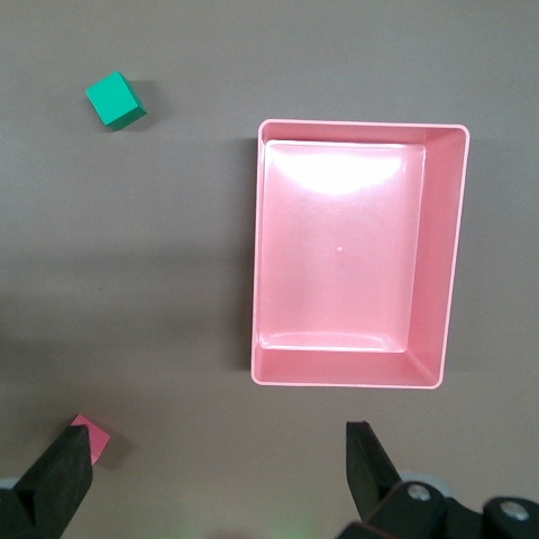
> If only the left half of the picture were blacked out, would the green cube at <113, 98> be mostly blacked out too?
Yes
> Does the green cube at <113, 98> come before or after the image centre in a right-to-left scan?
After
